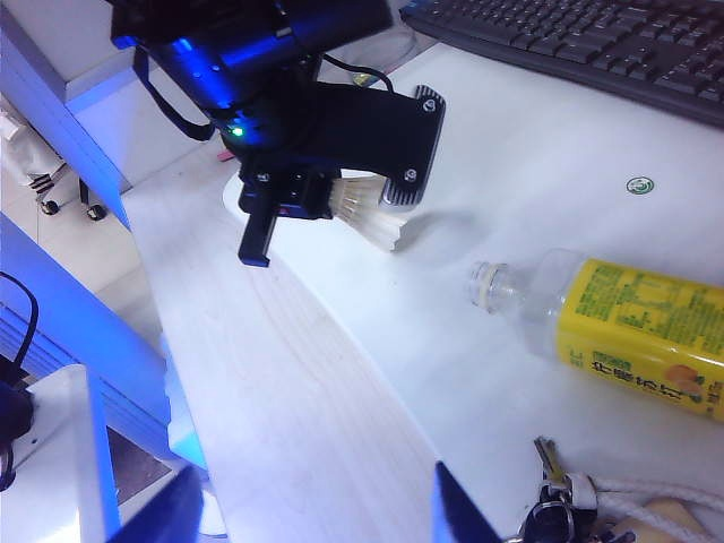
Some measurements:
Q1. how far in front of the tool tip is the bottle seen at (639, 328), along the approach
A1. 142 mm

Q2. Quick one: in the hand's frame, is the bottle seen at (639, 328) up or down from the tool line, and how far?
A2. down 75 mm

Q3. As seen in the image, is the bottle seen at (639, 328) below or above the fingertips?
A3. above

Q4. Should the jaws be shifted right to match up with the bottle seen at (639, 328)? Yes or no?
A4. yes

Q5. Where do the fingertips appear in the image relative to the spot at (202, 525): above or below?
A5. above

